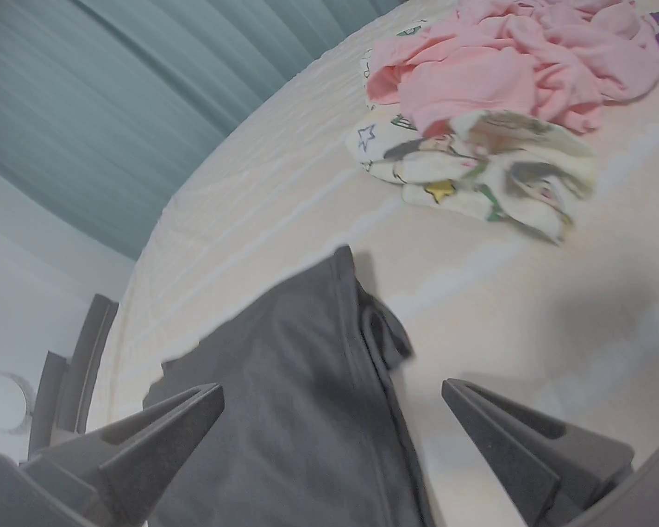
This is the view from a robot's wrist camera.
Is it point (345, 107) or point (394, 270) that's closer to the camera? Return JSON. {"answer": "point (394, 270)"}
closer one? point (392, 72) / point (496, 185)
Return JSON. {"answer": "point (496, 185)"}
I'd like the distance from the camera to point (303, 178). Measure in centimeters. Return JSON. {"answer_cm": 28.8}
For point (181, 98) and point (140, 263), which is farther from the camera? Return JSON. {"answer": "point (181, 98)"}
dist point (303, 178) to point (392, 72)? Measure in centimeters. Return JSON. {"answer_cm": 15.7}
